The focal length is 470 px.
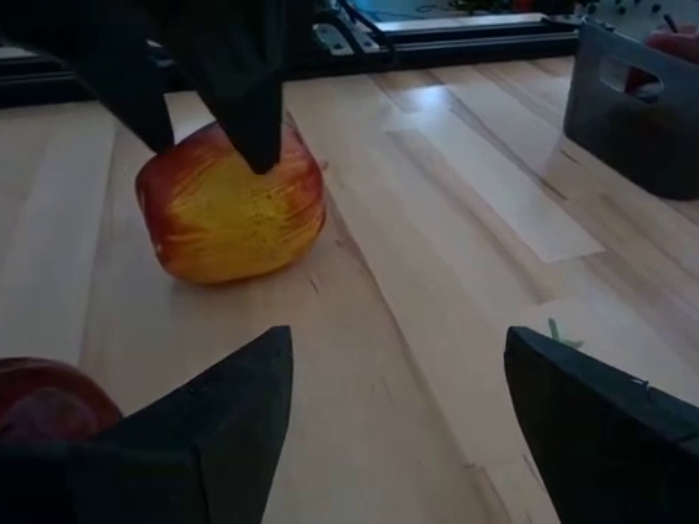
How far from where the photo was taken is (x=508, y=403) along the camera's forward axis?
18.6 centimetres

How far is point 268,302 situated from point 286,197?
0.05 meters

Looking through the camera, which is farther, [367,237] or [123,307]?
[367,237]

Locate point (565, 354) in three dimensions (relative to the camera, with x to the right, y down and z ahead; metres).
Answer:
(0.041, 0.018, 0.089)

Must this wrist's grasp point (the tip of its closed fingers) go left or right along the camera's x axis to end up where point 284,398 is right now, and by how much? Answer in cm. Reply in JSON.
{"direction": "left", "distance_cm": 2.6}

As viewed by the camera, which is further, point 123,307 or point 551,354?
point 123,307

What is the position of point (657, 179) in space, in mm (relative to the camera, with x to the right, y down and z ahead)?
(199, -53, 301)

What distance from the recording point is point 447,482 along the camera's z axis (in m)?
0.16

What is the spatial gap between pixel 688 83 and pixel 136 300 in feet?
1.05

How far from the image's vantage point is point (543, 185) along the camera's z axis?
0.31 meters

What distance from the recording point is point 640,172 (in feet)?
1.02

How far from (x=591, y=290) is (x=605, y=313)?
16 mm

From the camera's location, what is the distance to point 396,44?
47.8 cm

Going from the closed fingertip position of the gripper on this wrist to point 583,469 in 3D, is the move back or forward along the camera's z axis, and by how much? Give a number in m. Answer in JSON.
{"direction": "back", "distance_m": 0.033}

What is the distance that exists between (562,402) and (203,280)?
0.18 metres

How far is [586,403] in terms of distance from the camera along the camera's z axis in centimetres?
7.4

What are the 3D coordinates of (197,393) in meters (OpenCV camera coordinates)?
(-0.023, 0.020, 0.072)

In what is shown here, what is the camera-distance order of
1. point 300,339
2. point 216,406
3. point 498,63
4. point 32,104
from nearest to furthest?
point 216,406
point 300,339
point 32,104
point 498,63

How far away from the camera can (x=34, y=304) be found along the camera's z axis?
22.6 centimetres

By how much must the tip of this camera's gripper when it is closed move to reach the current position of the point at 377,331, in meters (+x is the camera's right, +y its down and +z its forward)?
(0.000, 0.012, 0.107)

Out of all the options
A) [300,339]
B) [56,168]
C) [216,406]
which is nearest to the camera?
[216,406]

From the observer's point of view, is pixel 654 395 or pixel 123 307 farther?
pixel 123 307

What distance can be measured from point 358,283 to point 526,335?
0.14 meters

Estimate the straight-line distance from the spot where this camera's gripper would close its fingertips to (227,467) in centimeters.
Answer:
5.2

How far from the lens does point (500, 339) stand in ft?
0.70

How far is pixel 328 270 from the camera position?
9.72 inches
